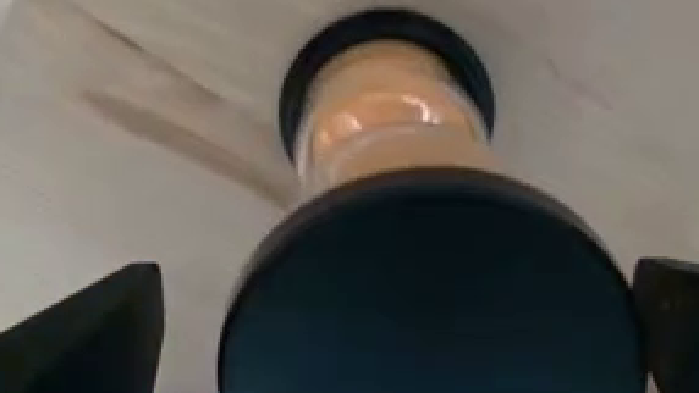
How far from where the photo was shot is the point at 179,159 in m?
0.182

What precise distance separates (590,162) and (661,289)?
8.3 cm

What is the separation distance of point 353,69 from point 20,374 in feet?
0.321

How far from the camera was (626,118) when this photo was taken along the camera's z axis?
0.177 meters

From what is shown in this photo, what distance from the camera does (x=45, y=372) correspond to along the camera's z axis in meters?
0.073

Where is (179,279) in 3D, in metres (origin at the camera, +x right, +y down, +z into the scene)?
(-0.042, 0.020, 0.194)

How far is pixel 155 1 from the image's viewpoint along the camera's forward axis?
0.167 meters

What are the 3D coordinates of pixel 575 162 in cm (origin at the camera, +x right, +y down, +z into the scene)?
(5.1, -0.8, 18.1)

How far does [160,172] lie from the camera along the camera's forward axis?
0.600 ft

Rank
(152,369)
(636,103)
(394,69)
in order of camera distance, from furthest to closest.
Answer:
(636,103)
(394,69)
(152,369)

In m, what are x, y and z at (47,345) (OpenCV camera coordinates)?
(-0.030, 0.015, 0.079)

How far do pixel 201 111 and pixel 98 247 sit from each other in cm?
4.4

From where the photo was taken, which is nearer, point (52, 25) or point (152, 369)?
point (152, 369)

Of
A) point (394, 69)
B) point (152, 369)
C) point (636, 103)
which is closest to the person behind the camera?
point (152, 369)

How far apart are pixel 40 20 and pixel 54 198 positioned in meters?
0.042

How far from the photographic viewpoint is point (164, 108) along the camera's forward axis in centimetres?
17.7

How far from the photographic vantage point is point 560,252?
8.4 centimetres

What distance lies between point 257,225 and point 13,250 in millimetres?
60

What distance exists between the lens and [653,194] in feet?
0.604

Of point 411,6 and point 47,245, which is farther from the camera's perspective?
point 47,245

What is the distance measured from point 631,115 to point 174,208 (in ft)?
0.349

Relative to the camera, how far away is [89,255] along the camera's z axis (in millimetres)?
192

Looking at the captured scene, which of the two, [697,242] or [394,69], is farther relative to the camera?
[697,242]
